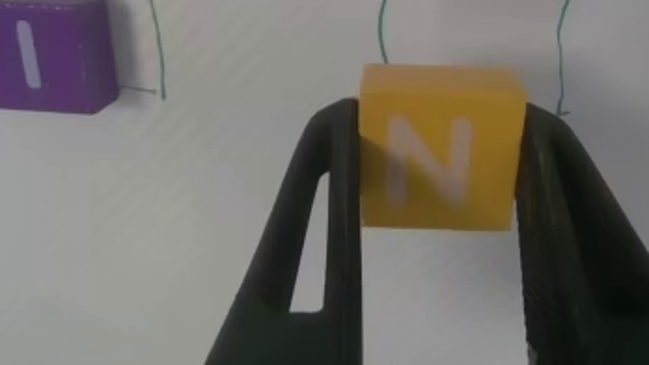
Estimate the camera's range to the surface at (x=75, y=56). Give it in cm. approx. 16 cm
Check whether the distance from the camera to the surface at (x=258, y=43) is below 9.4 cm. nope
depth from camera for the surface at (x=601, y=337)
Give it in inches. approx. 3 in
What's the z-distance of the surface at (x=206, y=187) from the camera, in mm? approx. 187 mm
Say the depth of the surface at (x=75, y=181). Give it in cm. approx. 19 cm
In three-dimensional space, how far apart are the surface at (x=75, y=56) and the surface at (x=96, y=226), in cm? approx. 6 cm
